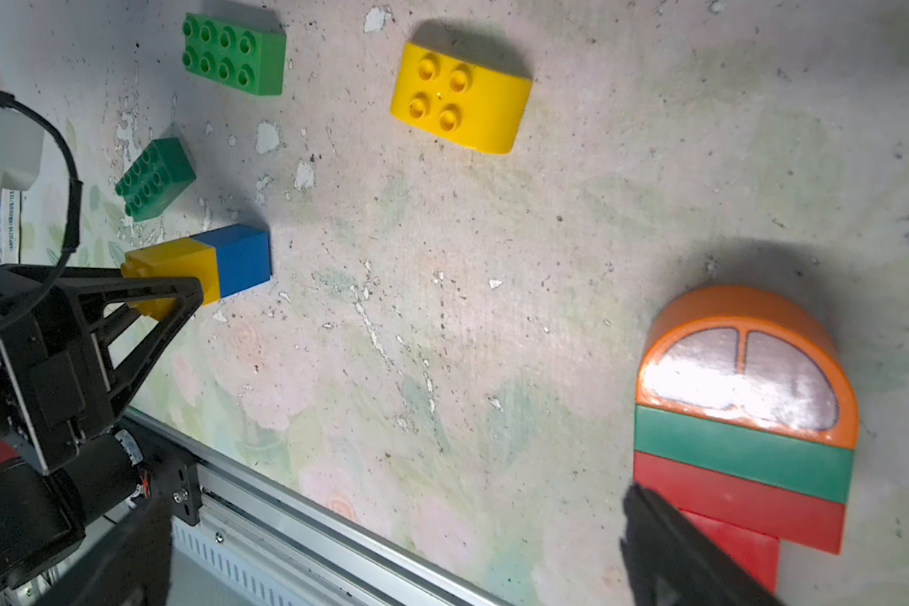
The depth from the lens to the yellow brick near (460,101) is 8 inches.
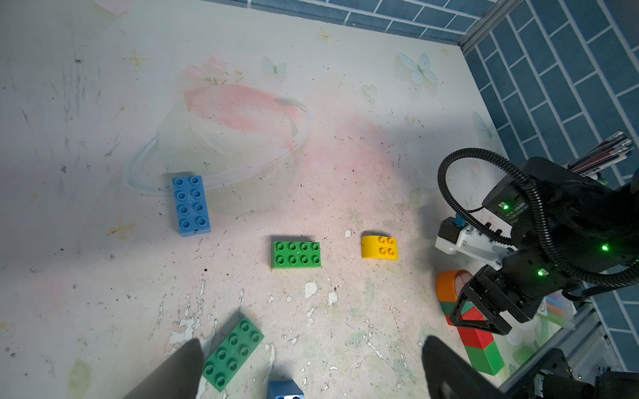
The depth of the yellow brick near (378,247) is 13 inches.
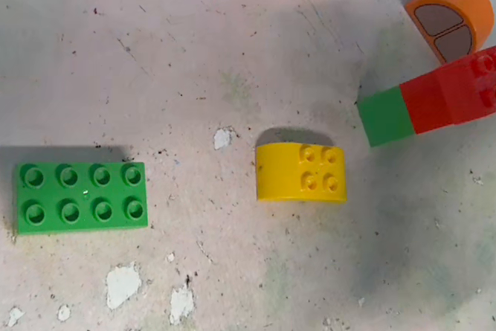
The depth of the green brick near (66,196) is 9 inches.
